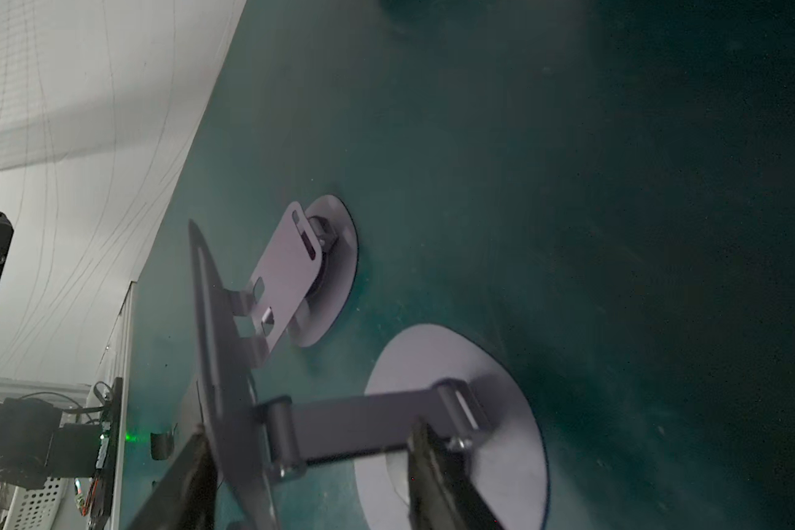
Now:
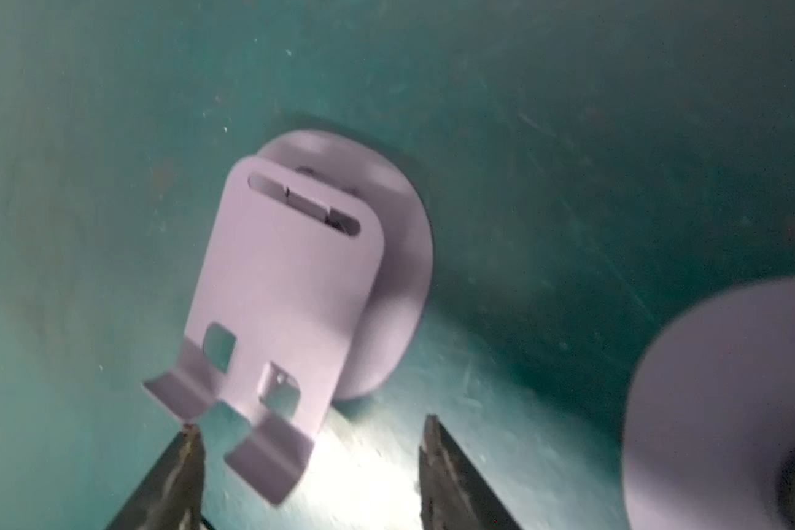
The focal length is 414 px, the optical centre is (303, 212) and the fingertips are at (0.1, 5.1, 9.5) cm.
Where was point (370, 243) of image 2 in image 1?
[315, 265]
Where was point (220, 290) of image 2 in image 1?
[267, 263]
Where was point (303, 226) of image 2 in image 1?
[300, 246]
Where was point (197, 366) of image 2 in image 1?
[249, 295]
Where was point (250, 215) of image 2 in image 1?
[287, 232]
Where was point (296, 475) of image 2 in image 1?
[259, 363]
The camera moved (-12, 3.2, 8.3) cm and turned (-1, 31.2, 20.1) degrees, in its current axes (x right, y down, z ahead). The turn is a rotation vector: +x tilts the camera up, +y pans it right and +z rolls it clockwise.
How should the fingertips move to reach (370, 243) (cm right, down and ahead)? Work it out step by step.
Same point in image 1: (315, 265)
Lens distortion: small
Without the rotation = (315, 265) rotated by (1, -31.2, -20.1) degrees = (94, 299)
Parallax in x = 94 - 370 = -276 px
Pixels from centre = 94 - 303 = -209 px
Depth = (focal length × move right - pixels from centre × move ahead) / parallax = (414 × (-12) - (-209) × 8.3) / (-276) = (-4968 - (-1734.7)) / (-276) = -3233.3 / (-276) = 11.7 cm
Right of the camera = (x - centre x) × depth / focal length = (370 - 303) × 11.7 / 414 = 1.9 cm
Down from the camera = (y - centre y) × depth / focal length = (243 - 212) × 11.7 / 414 = 0.9 cm
From the fingertips = (right, down, depth) - fingertips = (1.9, 0.9, 11.7) - (0.1, 5.1, 9.5) = (1.8, -4.2, 2.2) cm
Is that point where the fingertips would close? no
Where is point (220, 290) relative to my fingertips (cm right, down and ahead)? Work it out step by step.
Same point in image 1: (267, 263)
Lens distortion: small
Without the rotation = (267, 263) rotated by (1, -31.2, -20.1) degrees = (33, 323)
Parallax in x = 33 - 220 = -187 px
Pixels from centre = 33 - 303 = -270 px
Depth = (focal length × move right - pixels from centre × move ahead) / parallax = (414 × (-12) - (-270) × 8.3) / (-187) = (-4968 - (-2241)) / (-187) = -2727 / (-187) = 14.6 cm
Right of the camera ≈ -3.0 cm
Down from the camera ≈ 2.6 cm
From the fingertips = (right, down, depth) - fingertips = (-3.0, 2.6, 14.6) - (0.1, 5.1, 9.5) = (-3.1, -2.5, 5.1) cm
Is that point where the fingertips would close? no
